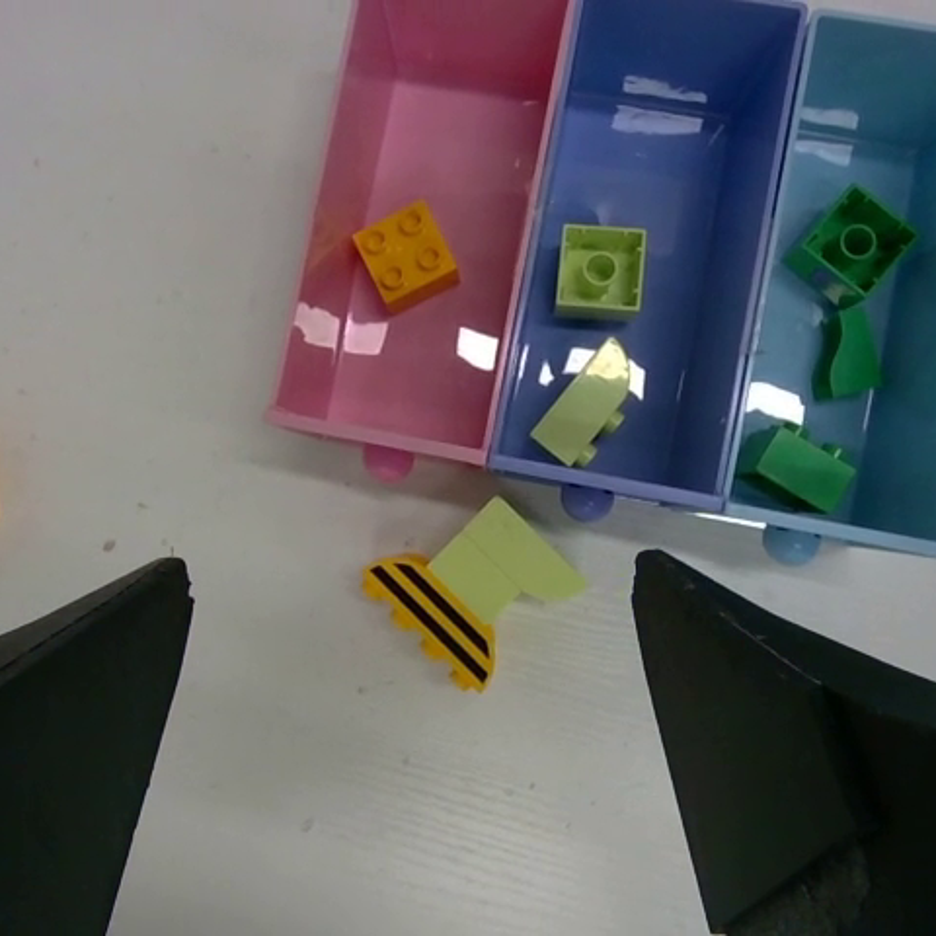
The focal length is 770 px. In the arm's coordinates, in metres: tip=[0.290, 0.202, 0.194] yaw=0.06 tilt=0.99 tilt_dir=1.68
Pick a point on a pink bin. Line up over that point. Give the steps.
Pink bin: pixel (447, 78)
Going straight down, the gripper lands at: (454, 566)
Gap right in the image ≈ 0.000 m
Gap up in the image ≈ 0.202 m
Image right, in the arm's axes = (cos(yaw), sin(yaw)) = (cos(0.06), sin(0.06)) = (0.998, 0.060)
Image up, in the arm's axes = (-sin(yaw), cos(yaw)) = (-0.060, 0.998)
Move = gap right * image right + gap up * image up = 0.000 * (0.998, 0.060) + 0.202 * (-0.060, 0.998) = (-0.012, 0.202) m
New position = tip + move = (0.290, 0.202) + (-0.012, 0.202) = (0.278, 0.404) m
Distance to move = sqrt((-0.012)^2 + 0.202^2) = 0.202 m
Lined up to begin with (within 0.02 m)? 0.202 >= 0.02, so no
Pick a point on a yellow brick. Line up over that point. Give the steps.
Yellow brick: pixel (404, 252)
Going straight down, the gripper lands at: (454, 566)
Gap right in the image ≈ -0.018 m
Gap up in the image ≈ 0.123 m
Image right, in the arm's axes = (cos(yaw), sin(yaw)) = (cos(0.06), sin(0.06)) = (0.998, 0.060)
Image up, in the arm's axes = (-sin(yaw), cos(yaw)) = (-0.060, 0.998)
Move = gap right * image right + gap up * image up = -0.018 * (0.998, 0.060) + 0.123 * (-0.060, 0.998) = (-0.025, 0.122) m
New position = tip + move = (0.290, 0.202) + (-0.025, 0.122) = (0.265, 0.324) m
Distance to move = sqrt((-0.025)^2 + 0.122^2) = 0.125 m
Lined up to begin with (within 0.02 m)? 0.125 >= 0.02, so no
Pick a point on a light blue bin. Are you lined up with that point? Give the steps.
Light blue bin: pixel (915, 116)
Going straight down, the gripper lands at: (454, 566)
Gap right in the image ≈ 0.176 m
Gap up in the image ≈ 0.165 m
Image right, in the arm's axes = (cos(yaw), sin(yaw)) = (cos(0.06), sin(0.06)) = (0.998, 0.060)
Image up, in the arm's axes = (-sin(yaw), cos(yaw)) = (-0.060, 0.998)
Move = gap right * image right + gap up * image up = 0.176 * (0.998, 0.060) + 0.165 * (-0.060, 0.998) = (0.166, 0.175) m
New position = tip + move = (0.290, 0.202) + (0.166, 0.175) = (0.456, 0.377) m
Distance to move = sqrt(0.166^2 + 0.175^2) = 0.241 m
Lined up (within 0.02 m)? 0.241 >= 0.02, so no
